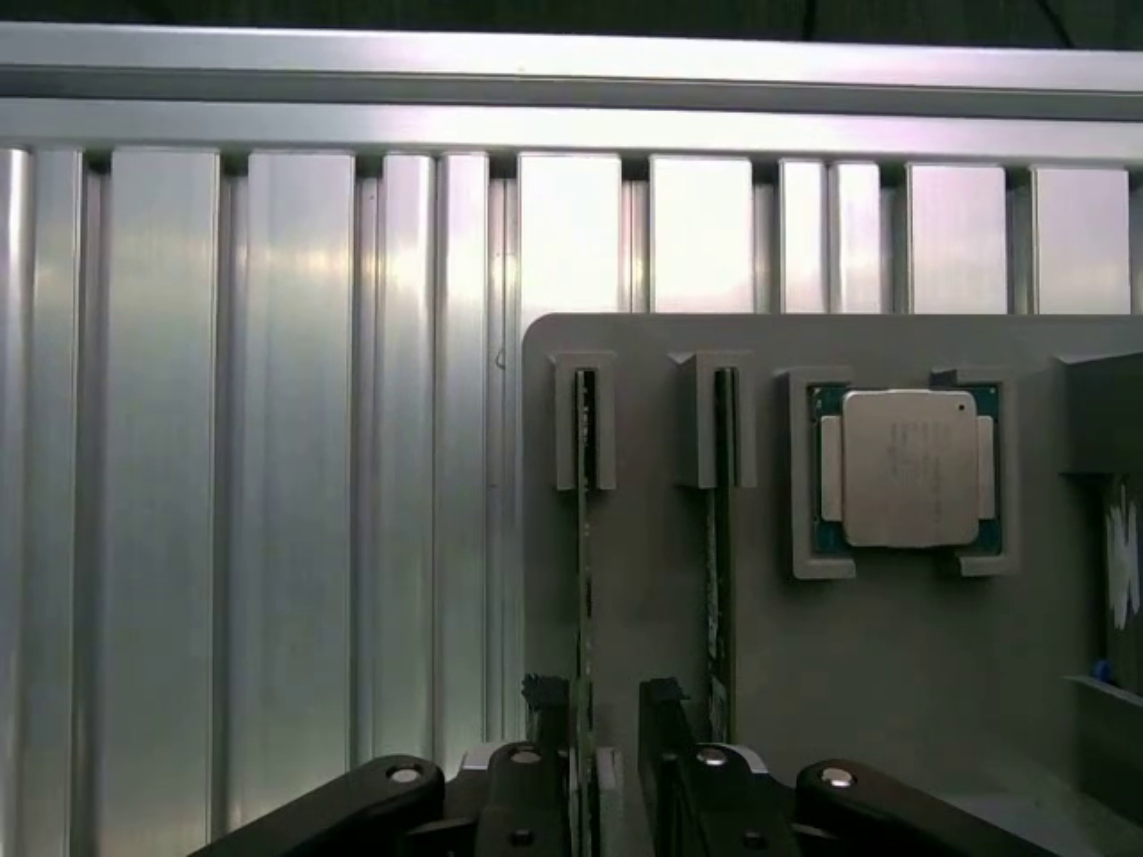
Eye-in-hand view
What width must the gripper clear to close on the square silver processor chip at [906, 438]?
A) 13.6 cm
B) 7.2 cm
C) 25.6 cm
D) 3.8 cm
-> D) 3.8 cm
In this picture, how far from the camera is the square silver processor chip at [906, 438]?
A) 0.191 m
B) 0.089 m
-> A) 0.191 m
